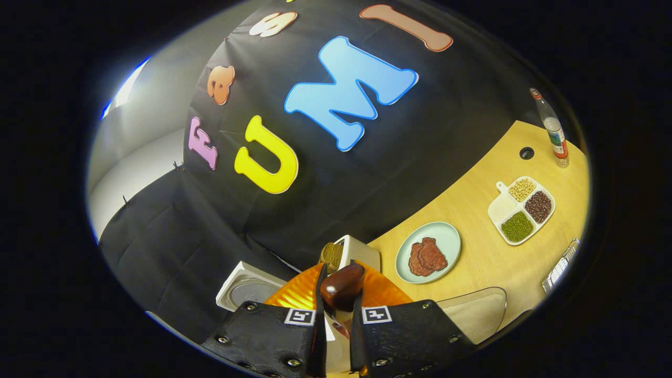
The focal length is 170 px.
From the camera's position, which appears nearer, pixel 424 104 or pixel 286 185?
pixel 424 104

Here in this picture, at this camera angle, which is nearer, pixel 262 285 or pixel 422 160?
pixel 262 285

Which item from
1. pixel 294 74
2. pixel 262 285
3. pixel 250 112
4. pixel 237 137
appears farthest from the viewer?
pixel 237 137

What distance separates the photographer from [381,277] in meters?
0.10

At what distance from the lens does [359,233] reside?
70.3cm

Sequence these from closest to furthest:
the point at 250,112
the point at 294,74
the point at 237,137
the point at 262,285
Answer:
1. the point at 262,285
2. the point at 294,74
3. the point at 250,112
4. the point at 237,137

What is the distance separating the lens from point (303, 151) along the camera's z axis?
0.56 m

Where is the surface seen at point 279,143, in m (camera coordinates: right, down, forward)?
(-0.213, -0.203, 0.563)

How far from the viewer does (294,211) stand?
0.73 m

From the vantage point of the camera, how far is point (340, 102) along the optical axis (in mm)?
421

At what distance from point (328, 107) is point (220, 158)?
0.63m

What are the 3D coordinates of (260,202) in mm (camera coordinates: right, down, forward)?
(-383, 60, 769)

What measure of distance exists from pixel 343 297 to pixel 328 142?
1.648ft

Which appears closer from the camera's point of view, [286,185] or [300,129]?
[300,129]

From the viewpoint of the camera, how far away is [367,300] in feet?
0.26

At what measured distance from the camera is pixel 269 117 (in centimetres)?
51.2

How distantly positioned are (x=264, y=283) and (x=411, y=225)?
1.734ft

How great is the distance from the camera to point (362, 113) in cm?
42.5

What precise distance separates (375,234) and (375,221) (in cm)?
8.5

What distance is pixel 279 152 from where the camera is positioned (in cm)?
58.6

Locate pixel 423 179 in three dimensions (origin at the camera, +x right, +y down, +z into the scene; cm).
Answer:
(28.1, -4.6, 49.5)

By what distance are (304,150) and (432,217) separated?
0.51 metres

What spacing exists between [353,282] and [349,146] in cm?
47.1
